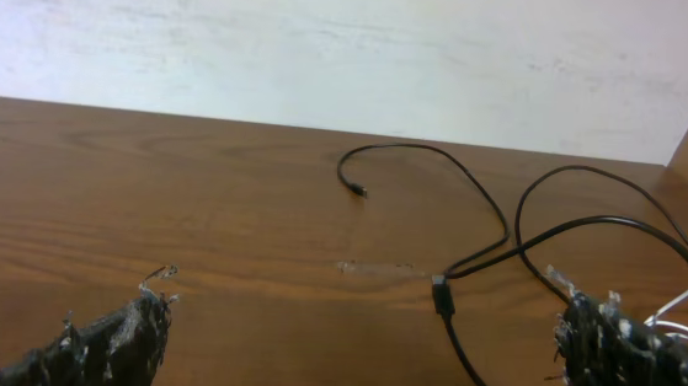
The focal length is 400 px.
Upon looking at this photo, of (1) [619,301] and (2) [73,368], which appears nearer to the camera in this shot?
(2) [73,368]

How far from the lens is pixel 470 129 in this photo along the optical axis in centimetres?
61.4

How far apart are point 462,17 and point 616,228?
1.080ft

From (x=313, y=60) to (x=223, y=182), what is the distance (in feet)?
0.720

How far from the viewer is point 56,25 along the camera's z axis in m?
0.534

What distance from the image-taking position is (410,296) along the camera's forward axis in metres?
0.333

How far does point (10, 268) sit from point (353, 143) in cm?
40.7

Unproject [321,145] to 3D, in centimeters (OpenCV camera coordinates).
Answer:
(-3.1, -6.7, 56.4)

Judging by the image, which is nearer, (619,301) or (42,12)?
(619,301)

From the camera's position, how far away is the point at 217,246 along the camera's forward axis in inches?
14.30

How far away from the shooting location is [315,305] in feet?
1.033

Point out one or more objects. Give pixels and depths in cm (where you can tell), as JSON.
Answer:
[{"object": "white cable", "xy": [683, 326]}, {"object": "black cables", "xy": [518, 225]}, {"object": "plug", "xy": [441, 293], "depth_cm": 33.8}]

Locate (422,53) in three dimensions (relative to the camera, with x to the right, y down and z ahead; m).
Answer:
(0.110, -0.194, 0.553)

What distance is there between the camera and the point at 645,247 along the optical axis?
433 millimetres

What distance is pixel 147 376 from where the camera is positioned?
8.8 centimetres

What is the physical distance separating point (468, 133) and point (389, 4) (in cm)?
22.6

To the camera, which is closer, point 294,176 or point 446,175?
point 294,176

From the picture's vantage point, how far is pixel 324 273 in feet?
1.139
